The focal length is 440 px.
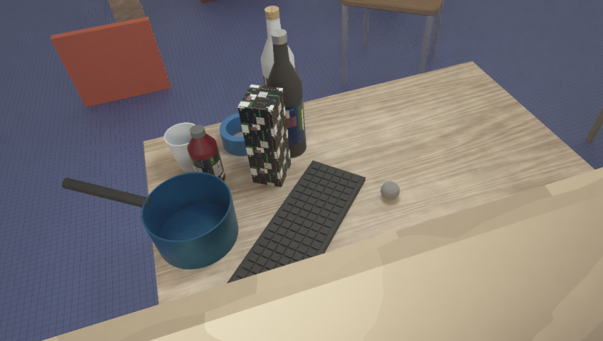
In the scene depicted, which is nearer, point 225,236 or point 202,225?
point 225,236

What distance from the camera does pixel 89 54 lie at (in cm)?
208.4

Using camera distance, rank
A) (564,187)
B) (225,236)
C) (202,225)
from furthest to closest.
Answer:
(202,225) > (225,236) > (564,187)

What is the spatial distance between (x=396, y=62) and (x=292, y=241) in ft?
5.856

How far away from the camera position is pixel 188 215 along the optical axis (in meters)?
0.921

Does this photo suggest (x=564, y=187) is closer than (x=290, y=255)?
Yes

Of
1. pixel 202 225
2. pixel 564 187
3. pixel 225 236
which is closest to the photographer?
pixel 564 187

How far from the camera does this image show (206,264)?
0.831 m

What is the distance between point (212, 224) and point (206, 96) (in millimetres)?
1488

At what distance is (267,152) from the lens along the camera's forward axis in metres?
0.896

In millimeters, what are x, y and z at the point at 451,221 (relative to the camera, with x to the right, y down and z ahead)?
(96, 33, 280)

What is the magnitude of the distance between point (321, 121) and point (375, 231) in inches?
14.24

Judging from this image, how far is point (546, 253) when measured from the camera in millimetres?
327

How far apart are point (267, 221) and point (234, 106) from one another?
1.391 metres

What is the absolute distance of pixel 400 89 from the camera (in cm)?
119.1

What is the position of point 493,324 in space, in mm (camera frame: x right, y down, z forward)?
(178, 143, 404)

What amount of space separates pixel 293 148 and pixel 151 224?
0.352 metres

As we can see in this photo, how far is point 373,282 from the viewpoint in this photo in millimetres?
271

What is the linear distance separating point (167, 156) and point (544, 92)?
187.9cm

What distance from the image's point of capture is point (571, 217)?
0.296m

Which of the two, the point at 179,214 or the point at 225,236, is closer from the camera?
the point at 225,236

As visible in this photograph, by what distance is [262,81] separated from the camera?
2.337 meters

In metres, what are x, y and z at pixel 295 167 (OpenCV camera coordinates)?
(-0.014, -0.007, 1.007)
